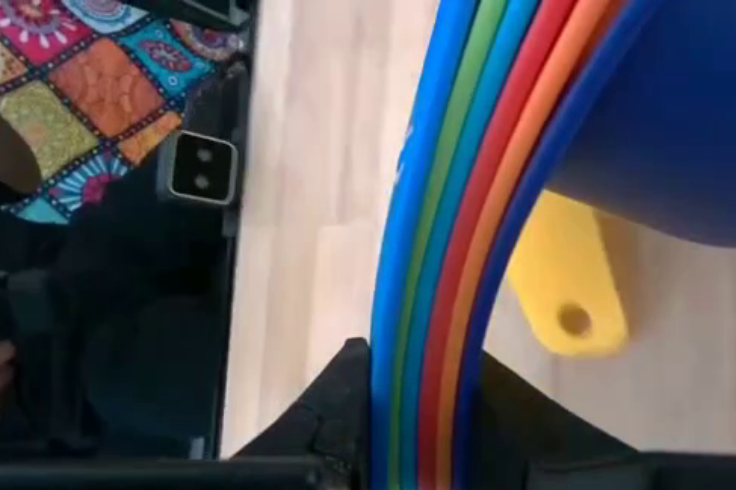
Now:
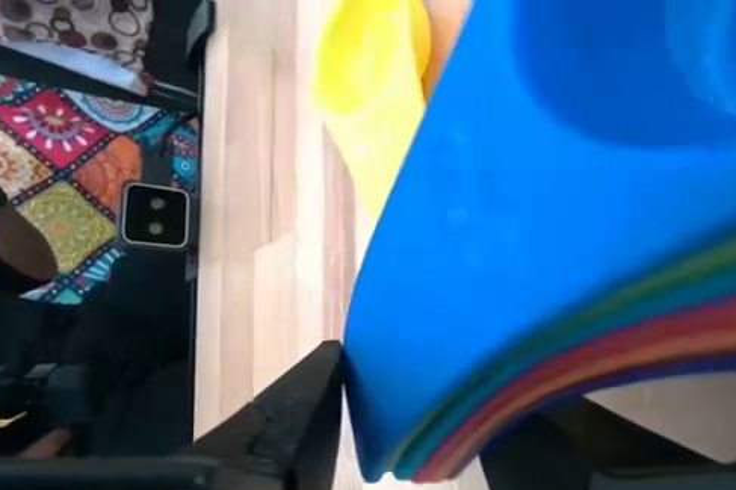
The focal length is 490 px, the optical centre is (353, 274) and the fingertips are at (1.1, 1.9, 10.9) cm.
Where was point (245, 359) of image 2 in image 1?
[298, 339]
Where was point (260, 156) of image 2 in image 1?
[333, 128]
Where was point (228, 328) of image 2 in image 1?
[277, 302]
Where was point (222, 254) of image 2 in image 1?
[274, 220]
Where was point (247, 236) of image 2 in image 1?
[308, 208]
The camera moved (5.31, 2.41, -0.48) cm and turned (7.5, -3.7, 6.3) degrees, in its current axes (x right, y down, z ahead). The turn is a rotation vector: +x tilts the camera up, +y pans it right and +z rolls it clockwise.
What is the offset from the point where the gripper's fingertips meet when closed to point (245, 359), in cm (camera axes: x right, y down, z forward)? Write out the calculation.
In image 1: (298, 339)
Lens distortion: small
With the camera's turn undone = (298, 339) rotated by (-7.5, 3.7, -6.3) degrees = (340, 409)
Shift in x = 340 - 245 = 95 px
Pixels from centre = 340 - 353 = -13 px
Depth = (focal length * move right - pixels from centre * move ahead) / shift = (490 * 5.31 - (-13) * (-0.48)) / 95 = (2601.9 - 6.24) / 95 = 2595.66 / 95 = 27.3 cm
Right of the camera = (x - centre x) * depth / focal length = (245 - 353) * 27.3 / 490 = -6.0 cm
Down from the camera = (y - centre y) * depth / focal length = (359 - 274) * 27.3 / 490 = 4.7 cm
Offset = (right, down, depth) - fingertips = (-6.0, 4.7, 27.3) - (1.1, 1.9, 10.9) = (-7.1, 2.8, 16.4) cm
If I closed now, would that point be between the fingertips? no
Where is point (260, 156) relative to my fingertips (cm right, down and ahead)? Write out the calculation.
In image 1: (333, 128)
Lens distortion: small
With the camera's turn undone = (333, 128) rotated by (-7.5, 3.7, -6.3) degrees = (353, 197)
Shift in x = 353 - 260 = 93 px
Pixels from centre = 353 - 353 = 0 px
Depth = (focal length * move right - pixels from centre * move ahead) / shift = (490 * 5.31 - 0 * (-0.48)) / 93 = (2601.9 - 0) / 93 = 2601.9 / 93 = 28.0 cm
Right of the camera = (x - centre x) * depth / focal length = (260 - 353) * 28.0 / 490 = -5.3 cm
Down from the camera = (y - centre y) * depth / focal length = (156 - 274) * 28.0 / 490 = -6.7 cm
Offset = (right, down, depth) - fingertips = (-5.3, -6.7, 28.0) - (1.1, 1.9, 10.9) = (-6.4, -8.6, 17.1) cm
If I closed now, would that point be between the fingertips? no
